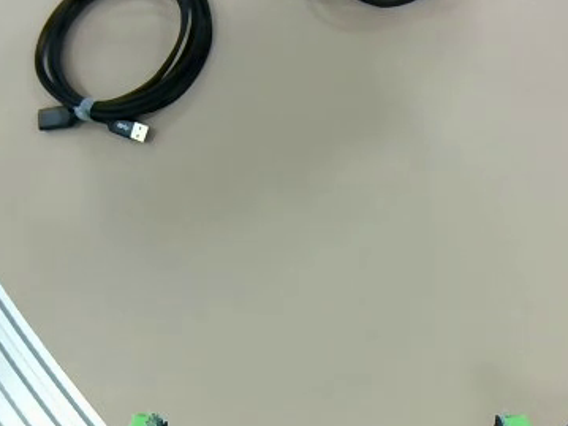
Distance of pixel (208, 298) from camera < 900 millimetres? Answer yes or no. Yes.
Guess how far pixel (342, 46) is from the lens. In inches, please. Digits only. 17
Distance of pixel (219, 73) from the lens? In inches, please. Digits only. 17
